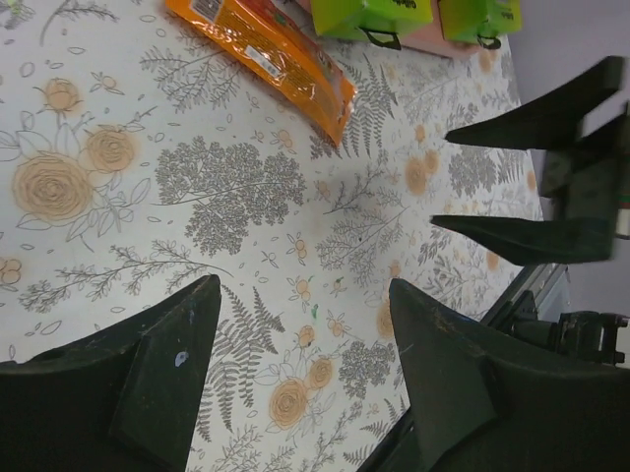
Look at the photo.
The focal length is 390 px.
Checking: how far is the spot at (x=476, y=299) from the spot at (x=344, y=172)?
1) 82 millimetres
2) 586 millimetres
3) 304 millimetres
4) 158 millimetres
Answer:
3
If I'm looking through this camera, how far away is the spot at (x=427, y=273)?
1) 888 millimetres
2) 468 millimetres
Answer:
2
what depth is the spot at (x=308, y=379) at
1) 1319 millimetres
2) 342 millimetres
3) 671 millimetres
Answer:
2
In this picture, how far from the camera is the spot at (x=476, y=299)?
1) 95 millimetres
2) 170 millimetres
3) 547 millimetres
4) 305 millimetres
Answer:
3
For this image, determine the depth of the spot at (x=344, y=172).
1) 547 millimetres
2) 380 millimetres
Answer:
2
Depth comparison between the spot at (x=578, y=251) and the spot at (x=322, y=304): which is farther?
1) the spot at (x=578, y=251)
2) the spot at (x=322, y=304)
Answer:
2
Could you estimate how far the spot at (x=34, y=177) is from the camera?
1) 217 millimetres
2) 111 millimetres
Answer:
1
